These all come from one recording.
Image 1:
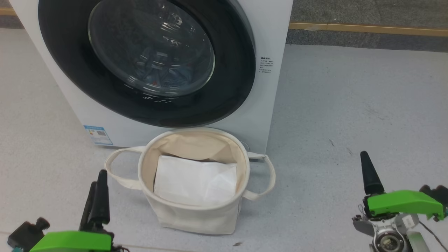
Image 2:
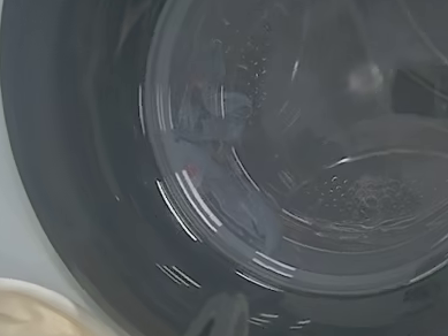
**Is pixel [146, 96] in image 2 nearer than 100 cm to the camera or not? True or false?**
True

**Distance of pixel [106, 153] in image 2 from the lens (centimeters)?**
52.8 cm

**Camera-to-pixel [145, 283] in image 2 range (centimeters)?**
52.4 cm

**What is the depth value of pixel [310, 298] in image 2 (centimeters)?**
52.8 cm

